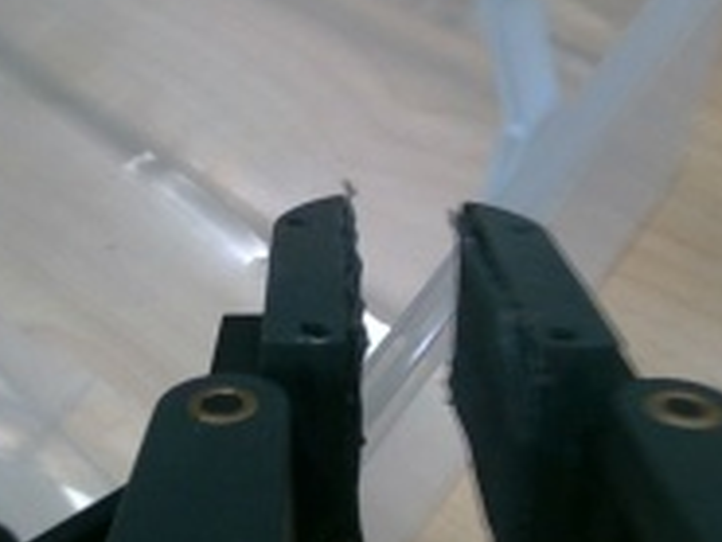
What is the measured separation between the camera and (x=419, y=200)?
23.4 centimetres

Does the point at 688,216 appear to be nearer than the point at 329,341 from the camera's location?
No

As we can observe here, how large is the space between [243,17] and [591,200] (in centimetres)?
13.3

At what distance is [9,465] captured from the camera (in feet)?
0.738

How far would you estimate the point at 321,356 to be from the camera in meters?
0.080

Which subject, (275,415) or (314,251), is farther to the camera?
(314,251)

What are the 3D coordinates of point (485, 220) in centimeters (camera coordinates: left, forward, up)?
(-1.6, 10.7, 0.6)

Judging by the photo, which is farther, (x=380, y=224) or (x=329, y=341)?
(x=380, y=224)

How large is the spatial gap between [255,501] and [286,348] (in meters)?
0.020

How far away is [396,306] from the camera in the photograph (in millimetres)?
221

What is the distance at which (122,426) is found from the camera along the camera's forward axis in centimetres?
22.3

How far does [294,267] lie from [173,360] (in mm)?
143

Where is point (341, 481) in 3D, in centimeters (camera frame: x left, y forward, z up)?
(0.2, 8.3, -2.0)

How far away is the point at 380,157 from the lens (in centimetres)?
24.3

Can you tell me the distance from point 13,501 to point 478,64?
176mm

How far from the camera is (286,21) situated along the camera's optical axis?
272 mm

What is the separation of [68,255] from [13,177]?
0.039 meters

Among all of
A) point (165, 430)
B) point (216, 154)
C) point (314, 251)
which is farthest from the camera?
point (216, 154)

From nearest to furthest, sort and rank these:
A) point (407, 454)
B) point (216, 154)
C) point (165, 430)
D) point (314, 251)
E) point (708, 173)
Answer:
point (165, 430)
point (314, 251)
point (407, 454)
point (708, 173)
point (216, 154)

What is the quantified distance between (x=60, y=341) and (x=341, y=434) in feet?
0.574

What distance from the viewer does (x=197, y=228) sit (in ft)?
0.800

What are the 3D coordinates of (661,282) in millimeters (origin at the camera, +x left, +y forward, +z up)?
(-74, 213, -3)

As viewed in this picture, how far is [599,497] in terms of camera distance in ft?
0.260
